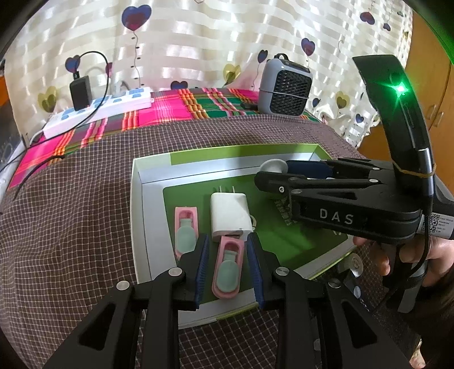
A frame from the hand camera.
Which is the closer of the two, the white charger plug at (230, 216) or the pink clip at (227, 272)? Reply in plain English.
The pink clip is the nearer one.

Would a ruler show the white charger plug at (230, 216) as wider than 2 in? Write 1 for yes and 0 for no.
0

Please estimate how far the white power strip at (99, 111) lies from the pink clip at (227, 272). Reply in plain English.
Approximately 14 in.

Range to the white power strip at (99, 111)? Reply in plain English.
Its depth is about 10 in.

